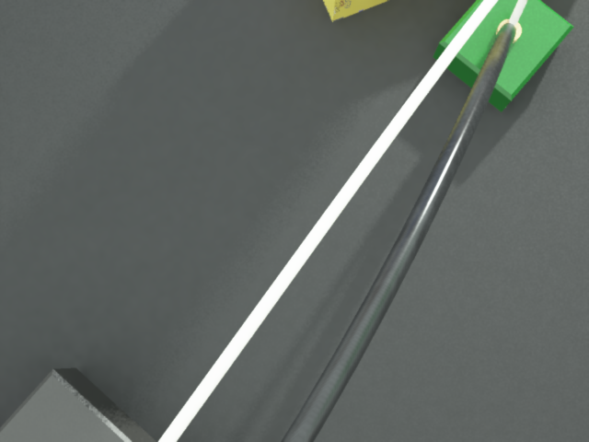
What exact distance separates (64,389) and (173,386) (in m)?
0.066

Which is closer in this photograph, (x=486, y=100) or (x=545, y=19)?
(x=486, y=100)

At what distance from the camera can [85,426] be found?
1.312 feet

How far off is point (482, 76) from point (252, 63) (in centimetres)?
16.1

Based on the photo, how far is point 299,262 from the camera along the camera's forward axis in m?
0.283

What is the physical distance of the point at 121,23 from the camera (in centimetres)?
48.4

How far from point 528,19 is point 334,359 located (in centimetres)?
27.1

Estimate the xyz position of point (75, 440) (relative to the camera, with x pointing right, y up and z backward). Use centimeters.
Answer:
(-10.7, -10.7, -39.9)

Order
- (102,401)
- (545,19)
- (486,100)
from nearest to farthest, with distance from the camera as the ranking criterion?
(486,100) → (102,401) → (545,19)

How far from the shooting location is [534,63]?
0.453 meters

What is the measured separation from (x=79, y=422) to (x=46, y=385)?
2.5cm

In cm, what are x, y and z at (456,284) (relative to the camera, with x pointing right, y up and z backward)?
(9.1, -3.6, -45.8)

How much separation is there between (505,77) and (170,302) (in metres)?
0.224

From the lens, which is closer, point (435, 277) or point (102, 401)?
point (102, 401)

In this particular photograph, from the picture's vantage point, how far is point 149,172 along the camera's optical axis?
46.9 centimetres

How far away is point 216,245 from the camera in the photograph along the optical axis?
1.516 ft

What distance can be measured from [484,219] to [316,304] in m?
0.107

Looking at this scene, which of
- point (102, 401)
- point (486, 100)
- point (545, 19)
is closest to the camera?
point (486, 100)

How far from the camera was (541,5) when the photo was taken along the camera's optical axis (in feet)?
1.503

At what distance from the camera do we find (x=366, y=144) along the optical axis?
47.2 centimetres

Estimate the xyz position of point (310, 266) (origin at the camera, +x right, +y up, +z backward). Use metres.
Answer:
(0.009, -0.026, -0.460)

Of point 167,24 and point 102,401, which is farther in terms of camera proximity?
point 167,24

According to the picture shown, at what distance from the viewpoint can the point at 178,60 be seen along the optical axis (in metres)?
0.480
